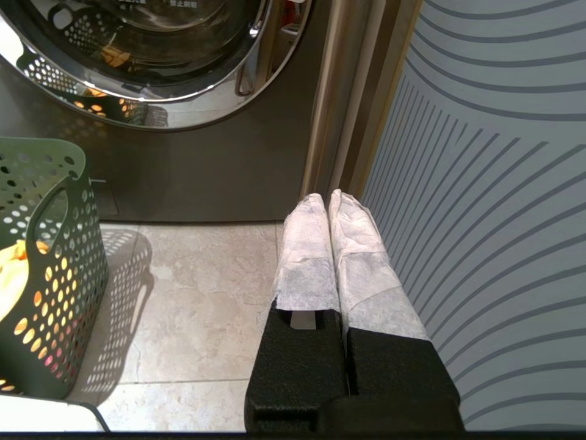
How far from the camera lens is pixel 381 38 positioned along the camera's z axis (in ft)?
0.909

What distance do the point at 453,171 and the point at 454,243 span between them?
5.1 cm

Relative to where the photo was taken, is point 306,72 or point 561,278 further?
point 306,72

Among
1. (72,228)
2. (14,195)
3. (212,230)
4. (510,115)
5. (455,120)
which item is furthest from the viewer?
(212,230)

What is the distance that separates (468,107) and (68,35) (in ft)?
2.061

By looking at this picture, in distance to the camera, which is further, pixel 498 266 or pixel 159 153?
pixel 159 153

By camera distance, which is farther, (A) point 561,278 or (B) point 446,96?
(B) point 446,96

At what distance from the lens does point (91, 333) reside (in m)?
0.748

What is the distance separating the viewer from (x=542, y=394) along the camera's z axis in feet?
0.760

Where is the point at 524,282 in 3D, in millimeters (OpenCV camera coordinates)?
(134, 36, 229)

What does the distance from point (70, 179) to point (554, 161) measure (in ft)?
1.973

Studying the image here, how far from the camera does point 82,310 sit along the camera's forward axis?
677mm

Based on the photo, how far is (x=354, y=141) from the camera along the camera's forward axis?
334mm

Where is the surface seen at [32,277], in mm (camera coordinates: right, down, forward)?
(-333, 73, 502)

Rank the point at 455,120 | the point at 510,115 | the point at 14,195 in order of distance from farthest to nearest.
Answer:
the point at 14,195, the point at 455,120, the point at 510,115

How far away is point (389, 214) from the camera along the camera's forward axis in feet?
1.207

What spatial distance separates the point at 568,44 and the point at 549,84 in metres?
0.019

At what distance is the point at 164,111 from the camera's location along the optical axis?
70.3 centimetres

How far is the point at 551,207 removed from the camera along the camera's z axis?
208 mm

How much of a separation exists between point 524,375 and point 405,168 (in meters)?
0.174

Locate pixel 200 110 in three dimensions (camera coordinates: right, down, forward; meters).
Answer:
(-0.167, -0.196, 0.707)

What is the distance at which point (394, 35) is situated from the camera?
288 millimetres

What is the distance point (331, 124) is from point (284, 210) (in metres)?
0.628
